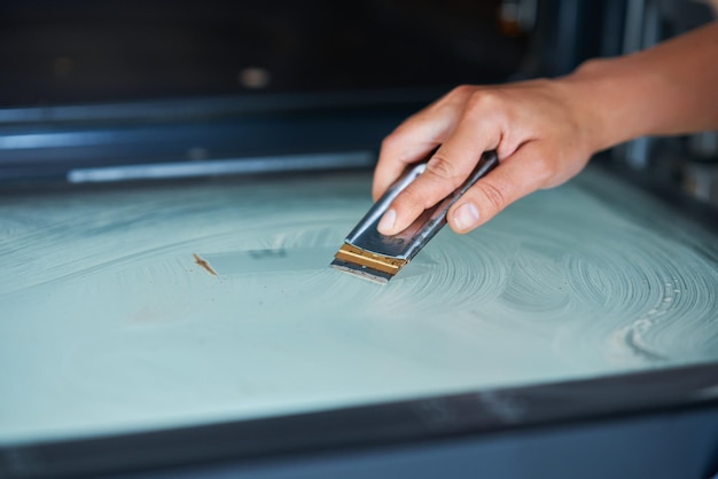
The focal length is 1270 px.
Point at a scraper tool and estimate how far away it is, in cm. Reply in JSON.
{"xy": [404, 243], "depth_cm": 70.7}
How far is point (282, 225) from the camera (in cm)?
78.3
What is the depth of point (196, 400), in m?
0.591
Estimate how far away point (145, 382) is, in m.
0.607
